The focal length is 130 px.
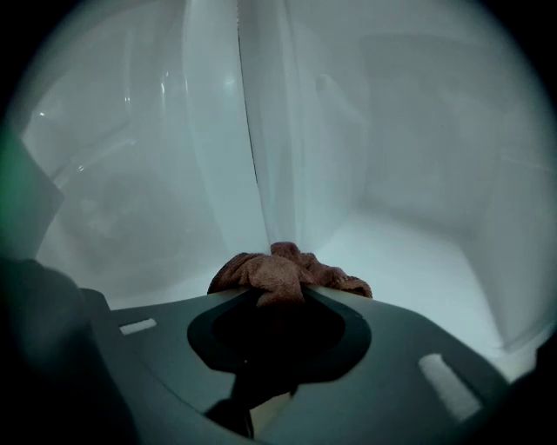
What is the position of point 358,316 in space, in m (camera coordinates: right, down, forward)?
(0.039, 0.049, 0.051)

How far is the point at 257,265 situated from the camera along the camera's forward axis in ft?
0.311

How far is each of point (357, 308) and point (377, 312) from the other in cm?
1.1

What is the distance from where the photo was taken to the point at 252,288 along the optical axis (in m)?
0.087

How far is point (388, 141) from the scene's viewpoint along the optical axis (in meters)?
0.137

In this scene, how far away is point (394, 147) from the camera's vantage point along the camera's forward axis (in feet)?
0.441

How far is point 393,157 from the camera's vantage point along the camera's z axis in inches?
5.54

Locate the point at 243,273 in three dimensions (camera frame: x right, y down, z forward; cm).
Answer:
(-2.8, 4.3, 9.5)

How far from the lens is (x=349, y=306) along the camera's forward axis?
0.197 feet

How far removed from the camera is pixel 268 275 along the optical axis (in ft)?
0.301

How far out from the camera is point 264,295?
85 millimetres

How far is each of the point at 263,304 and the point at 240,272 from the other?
0.030m

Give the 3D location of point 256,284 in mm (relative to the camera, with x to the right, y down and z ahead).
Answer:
(-17, 48, 88)

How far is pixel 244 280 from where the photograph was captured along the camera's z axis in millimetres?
92
